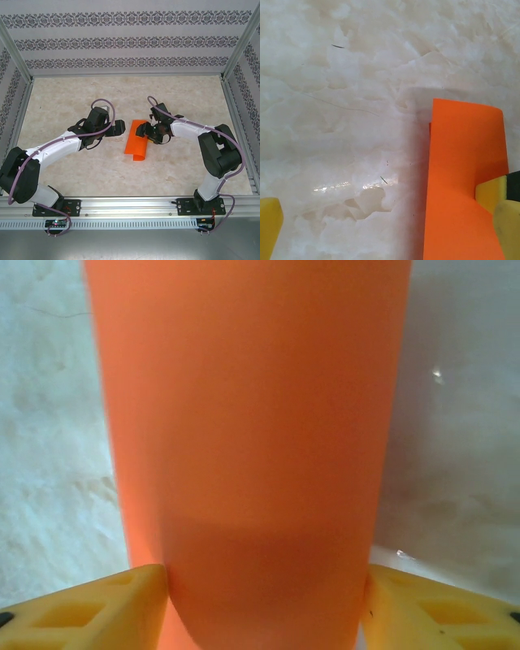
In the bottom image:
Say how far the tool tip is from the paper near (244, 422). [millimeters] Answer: Roughly 49 millimeters.
